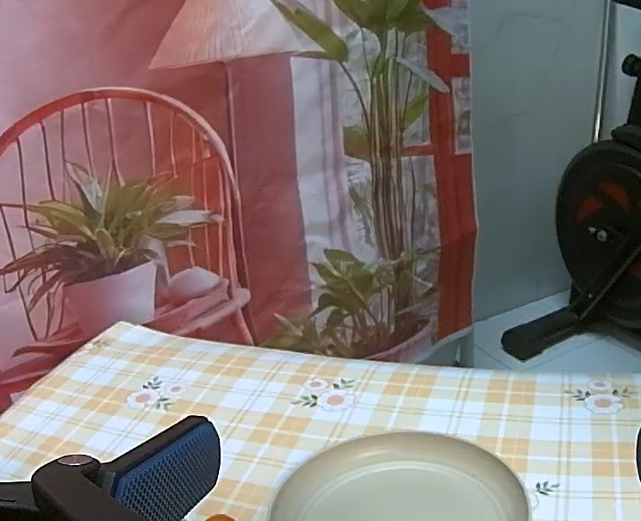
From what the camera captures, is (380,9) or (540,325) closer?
(380,9)

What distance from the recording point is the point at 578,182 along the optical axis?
5.038 ft

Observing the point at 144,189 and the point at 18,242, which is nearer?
the point at 18,242

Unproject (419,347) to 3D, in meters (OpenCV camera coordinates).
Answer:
(0.194, 0.173, 1.259)

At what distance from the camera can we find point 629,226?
140.0 cm

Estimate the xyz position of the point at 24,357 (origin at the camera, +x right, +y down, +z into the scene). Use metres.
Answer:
(-0.419, 0.132, 0.827)

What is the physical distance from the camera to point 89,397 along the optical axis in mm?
689

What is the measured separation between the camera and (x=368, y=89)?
104.3 centimetres

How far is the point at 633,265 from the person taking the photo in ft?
4.680

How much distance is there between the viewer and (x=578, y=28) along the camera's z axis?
1.600m

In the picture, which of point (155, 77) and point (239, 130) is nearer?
point (155, 77)

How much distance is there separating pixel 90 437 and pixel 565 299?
152.6 centimetres

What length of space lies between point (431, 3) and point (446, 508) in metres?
0.882

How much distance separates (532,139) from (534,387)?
118.1cm

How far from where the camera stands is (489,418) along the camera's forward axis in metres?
0.587

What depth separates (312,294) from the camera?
1.095 metres

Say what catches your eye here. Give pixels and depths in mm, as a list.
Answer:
- checked tablecloth (457, 400): 623 mm
- cream plate (399, 514): 476 mm

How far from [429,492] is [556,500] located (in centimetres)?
10.4
